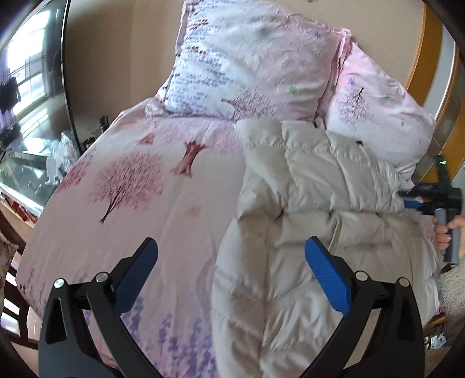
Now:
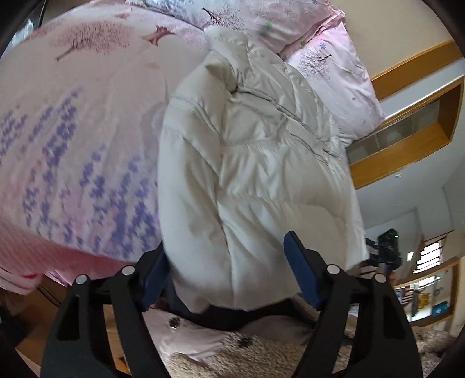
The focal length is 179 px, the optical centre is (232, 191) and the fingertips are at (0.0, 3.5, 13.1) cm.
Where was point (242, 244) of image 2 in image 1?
out of view
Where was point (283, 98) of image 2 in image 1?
[333, 197]
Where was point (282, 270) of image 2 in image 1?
out of view
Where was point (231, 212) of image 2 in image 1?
[269, 366]
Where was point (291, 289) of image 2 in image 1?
out of view
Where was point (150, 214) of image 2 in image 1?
[214, 358]
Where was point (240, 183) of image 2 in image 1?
[282, 336]
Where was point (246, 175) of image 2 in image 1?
[289, 327]
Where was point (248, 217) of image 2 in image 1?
[284, 365]
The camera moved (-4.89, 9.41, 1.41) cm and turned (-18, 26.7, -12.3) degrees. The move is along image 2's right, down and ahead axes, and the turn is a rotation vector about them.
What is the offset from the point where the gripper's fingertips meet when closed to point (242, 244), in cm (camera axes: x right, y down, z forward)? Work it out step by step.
Match in image 1: out of view, so can't triangulate
Depth ≈ 11.1 cm
Right of the camera = (x - centre x) · depth / focal length = (242 - 232) · 11.1 / 179 = 0.6 cm
Down from the camera = (y - centre y) · depth / focal length = (244 - 191) · 11.1 / 179 = 3.3 cm
From the fingertips = (right, down, depth) - fingertips = (0.6, 3.3, 11.1) - (0.0, 3.5, 13.1) = (0.6, -0.2, -2.0) cm
Between the fingers? yes
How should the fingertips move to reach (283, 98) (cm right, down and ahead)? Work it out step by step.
Match in image 1: (333, 197)
Lens distortion: too large to triangulate
Depth ≈ 23.9 cm
Right of the camera ≈ 7.8 cm
Down from the camera ≈ -14.2 cm
From the fingertips = (right, down, depth) - fingertips = (7.8, -14.2, 23.9) - (0.0, 3.5, 13.1) = (7.8, -17.7, 10.8) cm
Between the fingers? no
